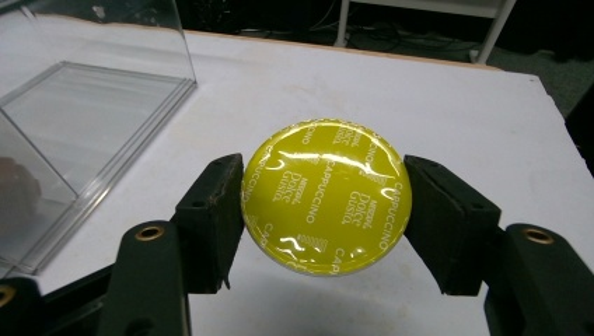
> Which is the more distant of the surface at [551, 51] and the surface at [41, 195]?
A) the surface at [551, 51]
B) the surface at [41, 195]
A) the surface at [551, 51]
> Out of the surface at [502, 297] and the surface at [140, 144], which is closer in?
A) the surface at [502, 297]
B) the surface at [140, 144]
A) the surface at [502, 297]
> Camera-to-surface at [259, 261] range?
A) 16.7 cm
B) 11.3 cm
A) 16.7 cm
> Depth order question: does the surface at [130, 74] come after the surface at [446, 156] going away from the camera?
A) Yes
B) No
A) Yes
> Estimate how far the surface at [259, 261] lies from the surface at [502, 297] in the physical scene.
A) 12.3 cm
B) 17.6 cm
A) 12.3 cm
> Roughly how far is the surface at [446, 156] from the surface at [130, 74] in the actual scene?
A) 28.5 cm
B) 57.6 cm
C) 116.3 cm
A) 28.5 cm
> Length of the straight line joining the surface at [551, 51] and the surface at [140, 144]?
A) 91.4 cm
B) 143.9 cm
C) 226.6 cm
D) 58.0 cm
C) 226.6 cm
